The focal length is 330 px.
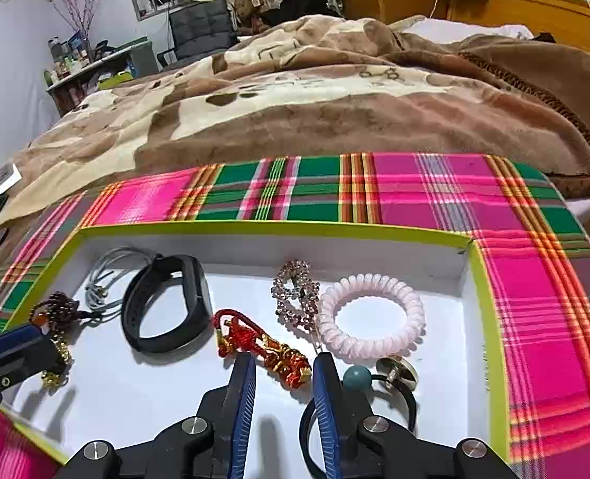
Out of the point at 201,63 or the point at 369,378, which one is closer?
the point at 369,378

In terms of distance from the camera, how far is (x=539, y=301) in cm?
15.3

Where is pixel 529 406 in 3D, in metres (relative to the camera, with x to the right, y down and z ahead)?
(0.115, 0.075, 0.111)

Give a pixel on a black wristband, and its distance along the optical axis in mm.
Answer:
(168, 305), 188 mm

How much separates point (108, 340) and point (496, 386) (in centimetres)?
21.1

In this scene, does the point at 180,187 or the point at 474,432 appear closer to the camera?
the point at 474,432

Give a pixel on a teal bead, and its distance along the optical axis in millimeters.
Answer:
(358, 377), 128 millimeters

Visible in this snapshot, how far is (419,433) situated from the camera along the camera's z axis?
0.114 metres

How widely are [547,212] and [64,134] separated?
1.132 meters

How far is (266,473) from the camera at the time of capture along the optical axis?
4.31 inches

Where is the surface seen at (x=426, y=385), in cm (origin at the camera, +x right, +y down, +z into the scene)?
(6.2, 6.5, 13.1)

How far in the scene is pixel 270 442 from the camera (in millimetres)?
120

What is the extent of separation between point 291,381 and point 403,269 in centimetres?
8.6

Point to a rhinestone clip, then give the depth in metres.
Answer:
(296, 292), 0.178 metres

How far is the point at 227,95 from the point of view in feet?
2.253

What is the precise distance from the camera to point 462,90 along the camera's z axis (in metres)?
0.621

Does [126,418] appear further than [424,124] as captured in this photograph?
No

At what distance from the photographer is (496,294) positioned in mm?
163

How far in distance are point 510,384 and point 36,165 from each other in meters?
0.979

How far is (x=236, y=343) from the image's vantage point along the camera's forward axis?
0.498ft

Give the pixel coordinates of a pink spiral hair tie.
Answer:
(371,316)
